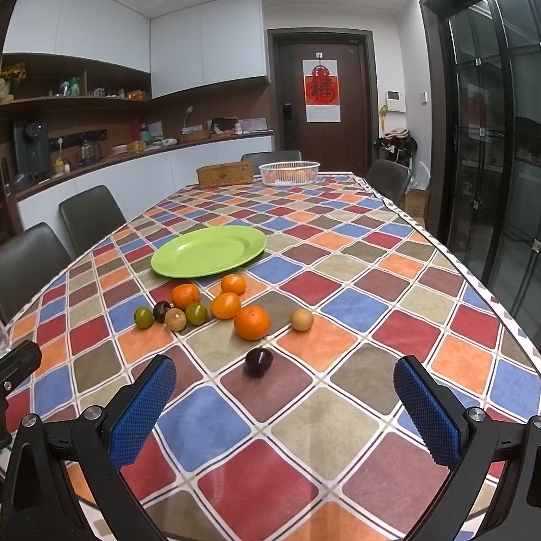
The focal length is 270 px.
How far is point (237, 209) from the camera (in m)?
0.766
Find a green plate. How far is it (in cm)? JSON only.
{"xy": [205, 251], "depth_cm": 49.7}
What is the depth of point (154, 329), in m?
0.311
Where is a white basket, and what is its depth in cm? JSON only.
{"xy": [282, 174], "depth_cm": 100.3}
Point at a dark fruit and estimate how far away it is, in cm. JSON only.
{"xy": [258, 361], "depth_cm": 23.9}
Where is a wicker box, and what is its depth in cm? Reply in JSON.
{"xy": [236, 172], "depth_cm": 111.7}
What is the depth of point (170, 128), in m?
2.094
